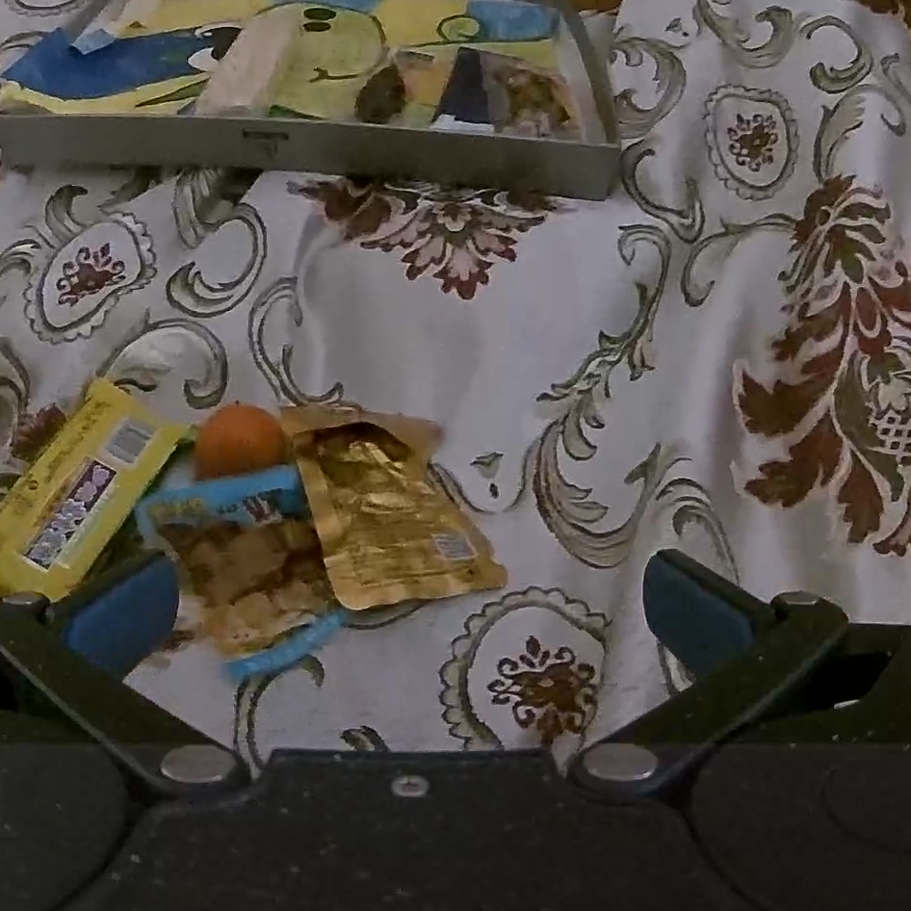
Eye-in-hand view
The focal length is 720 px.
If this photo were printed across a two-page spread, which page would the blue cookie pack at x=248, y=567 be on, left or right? left
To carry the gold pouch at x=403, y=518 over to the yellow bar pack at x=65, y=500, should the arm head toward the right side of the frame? no
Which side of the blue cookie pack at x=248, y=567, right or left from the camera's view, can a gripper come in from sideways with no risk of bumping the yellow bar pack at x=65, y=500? right
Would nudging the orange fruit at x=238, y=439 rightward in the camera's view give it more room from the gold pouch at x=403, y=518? no
